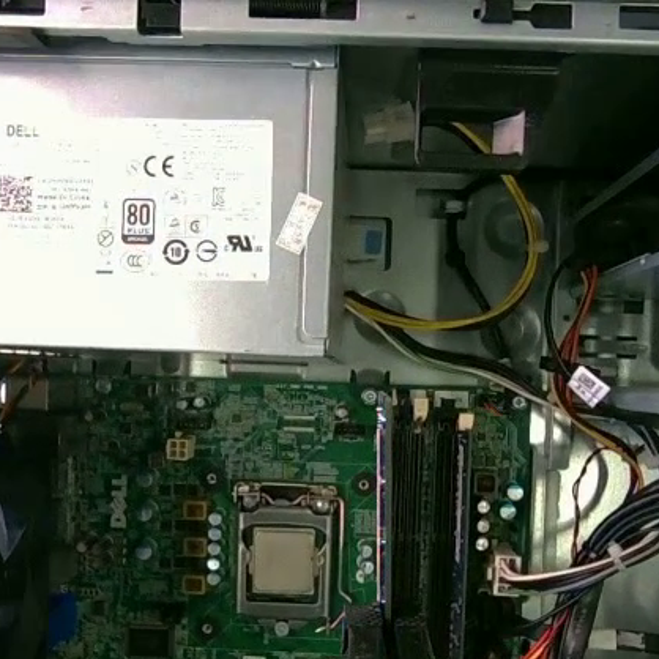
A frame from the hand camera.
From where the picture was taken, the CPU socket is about 12 inches away.
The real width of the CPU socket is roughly 2 inches.
